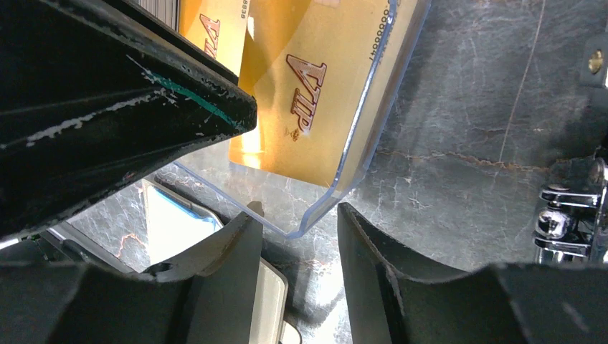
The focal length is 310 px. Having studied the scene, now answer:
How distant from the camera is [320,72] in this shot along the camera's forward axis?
0.113m

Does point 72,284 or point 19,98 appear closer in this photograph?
point 72,284

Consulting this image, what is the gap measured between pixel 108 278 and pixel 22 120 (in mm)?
57

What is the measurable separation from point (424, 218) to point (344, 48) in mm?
87

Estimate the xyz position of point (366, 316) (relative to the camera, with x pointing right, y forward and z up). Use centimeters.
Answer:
(1.7, 8.2, -3.8)

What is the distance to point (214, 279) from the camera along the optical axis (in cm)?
6.8

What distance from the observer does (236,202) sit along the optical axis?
0.649 ft

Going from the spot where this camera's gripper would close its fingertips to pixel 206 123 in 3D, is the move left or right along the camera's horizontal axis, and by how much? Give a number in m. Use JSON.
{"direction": "left", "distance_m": 0.030}

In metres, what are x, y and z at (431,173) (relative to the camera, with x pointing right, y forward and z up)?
(0.058, 0.138, 0.000)

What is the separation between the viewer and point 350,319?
0.108m

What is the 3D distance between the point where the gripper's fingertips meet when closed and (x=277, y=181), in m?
0.044

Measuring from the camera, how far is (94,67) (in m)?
0.073

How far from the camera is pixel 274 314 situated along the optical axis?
19.8 centimetres

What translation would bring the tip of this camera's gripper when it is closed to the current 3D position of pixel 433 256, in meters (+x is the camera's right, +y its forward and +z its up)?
(0.065, 0.000, -0.024)

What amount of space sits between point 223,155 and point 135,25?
5.31 inches

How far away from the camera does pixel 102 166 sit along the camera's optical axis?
8.7cm

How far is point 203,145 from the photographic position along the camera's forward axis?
106 millimetres

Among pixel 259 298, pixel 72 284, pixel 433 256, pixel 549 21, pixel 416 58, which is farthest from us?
pixel 259 298

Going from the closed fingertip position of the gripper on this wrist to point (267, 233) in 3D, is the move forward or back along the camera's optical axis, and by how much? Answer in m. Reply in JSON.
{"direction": "forward", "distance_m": 0.057}

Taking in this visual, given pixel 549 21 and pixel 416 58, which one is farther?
pixel 416 58

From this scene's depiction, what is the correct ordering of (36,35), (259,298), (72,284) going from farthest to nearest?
1. (259,298)
2. (36,35)
3. (72,284)

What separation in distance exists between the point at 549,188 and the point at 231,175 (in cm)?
16.9

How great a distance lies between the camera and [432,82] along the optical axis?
127 millimetres

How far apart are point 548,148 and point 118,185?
147mm

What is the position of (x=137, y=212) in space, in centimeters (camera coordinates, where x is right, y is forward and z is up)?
(-15.8, 29.4, -3.7)
